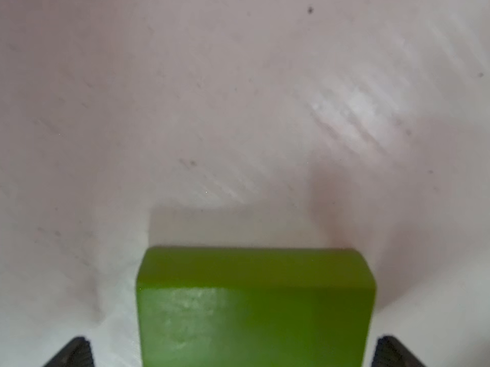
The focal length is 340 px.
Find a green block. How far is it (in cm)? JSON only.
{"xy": [238, 310], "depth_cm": 8.7}
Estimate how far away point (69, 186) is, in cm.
9.1
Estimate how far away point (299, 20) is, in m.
0.077
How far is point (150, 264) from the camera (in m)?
0.090
